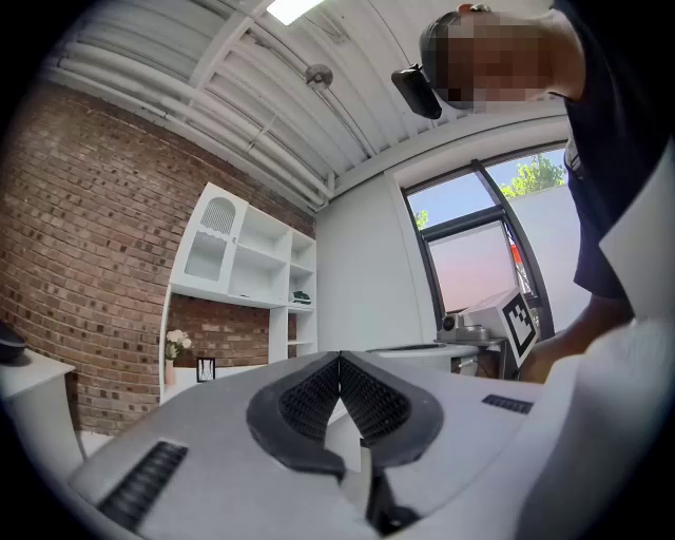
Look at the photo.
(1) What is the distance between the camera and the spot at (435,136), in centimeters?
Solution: 132.0 centimeters
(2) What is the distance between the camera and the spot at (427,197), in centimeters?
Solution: 164.5 centimeters
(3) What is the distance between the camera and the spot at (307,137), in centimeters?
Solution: 149.8 centimeters
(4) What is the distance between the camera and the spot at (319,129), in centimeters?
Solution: 142.9 centimeters
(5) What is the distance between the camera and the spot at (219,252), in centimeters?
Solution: 80.9 centimeters
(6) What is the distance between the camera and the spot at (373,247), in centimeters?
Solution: 152.6 centimeters
